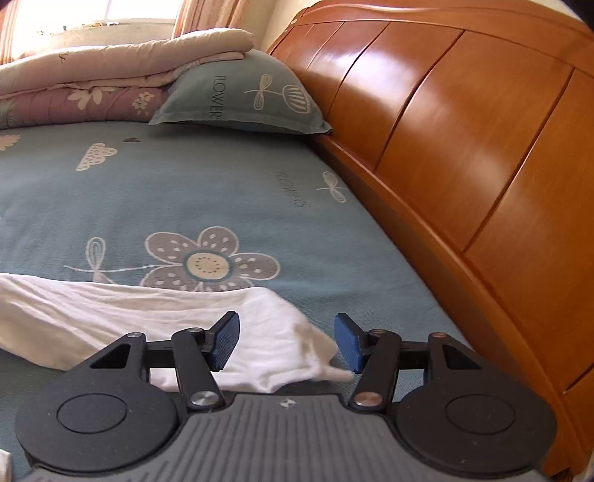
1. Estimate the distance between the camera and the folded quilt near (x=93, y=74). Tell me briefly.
About 50.2 cm from the camera.
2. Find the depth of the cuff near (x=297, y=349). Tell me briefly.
19.4 cm, roughly.
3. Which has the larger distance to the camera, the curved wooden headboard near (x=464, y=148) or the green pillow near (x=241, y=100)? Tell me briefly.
The green pillow is further away.
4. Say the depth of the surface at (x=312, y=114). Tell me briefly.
Maybe 64.9 cm.
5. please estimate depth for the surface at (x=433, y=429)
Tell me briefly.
About 4.4 cm from the camera.
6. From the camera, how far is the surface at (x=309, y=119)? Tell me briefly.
Roughly 64.7 cm from the viewpoint.
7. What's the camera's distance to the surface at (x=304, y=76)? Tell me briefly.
Approximately 80.3 cm.
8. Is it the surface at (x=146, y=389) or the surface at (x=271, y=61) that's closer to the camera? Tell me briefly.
The surface at (x=146, y=389) is closest.
